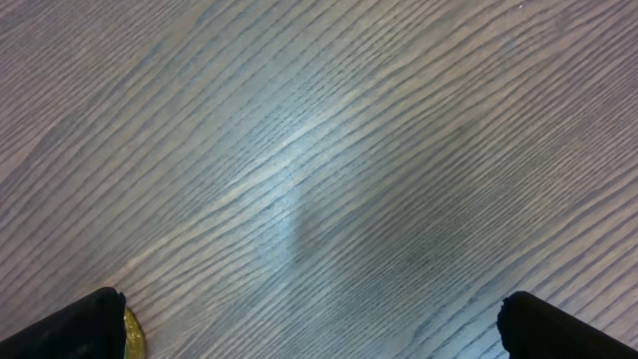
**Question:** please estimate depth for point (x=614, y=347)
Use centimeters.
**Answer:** About 6.6 centimeters.

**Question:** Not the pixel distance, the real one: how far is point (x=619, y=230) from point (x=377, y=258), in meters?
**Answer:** Just about 0.170 meters.

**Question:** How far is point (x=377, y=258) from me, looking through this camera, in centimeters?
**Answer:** Roughly 27.2 centimeters from the viewpoint.

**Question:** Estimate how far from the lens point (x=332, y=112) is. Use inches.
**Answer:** It's 10.8 inches away.

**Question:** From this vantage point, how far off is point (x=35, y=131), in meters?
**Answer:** About 0.291 meters from the camera.

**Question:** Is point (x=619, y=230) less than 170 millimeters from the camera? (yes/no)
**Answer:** no

